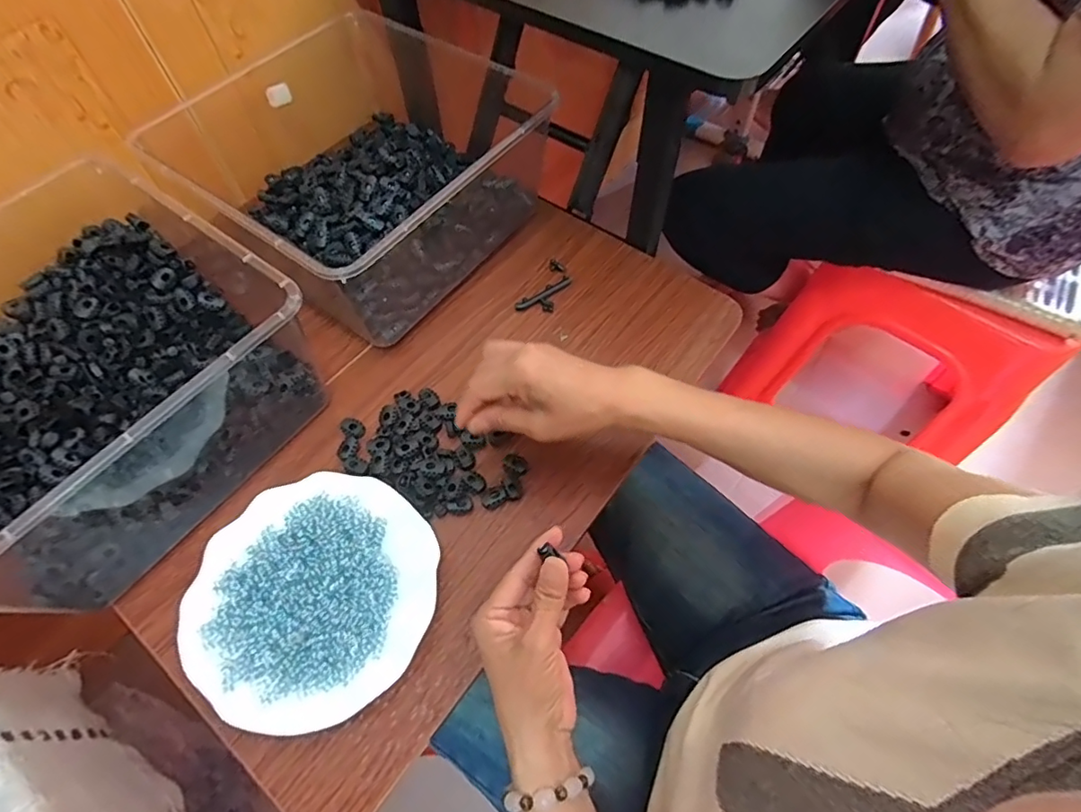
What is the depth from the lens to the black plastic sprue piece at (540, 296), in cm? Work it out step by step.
Edge pixels: (516, 311), (572, 279)
Physical size parallel to the image plane ≈ 6.9 cm
Size in the image = sqrt((572 - 516)^2 + (311 - 279)^2) = 64 px
Focal length ≈ 530 px
Distance from the camera = focal length * physical size / size in the image = 530 * 6.9 / 64 = 57.1 cm
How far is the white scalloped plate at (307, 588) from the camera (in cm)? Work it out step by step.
Edge pixels: (179, 603), (436, 603)
Physical size parallel to the image plane ≈ 20.0 cm
Size in the image = 436 - 179 = 257 px
Distance from the camera = focal length * physical size / size in the image = 530 * 20.0 / 257 = 41.2 cm
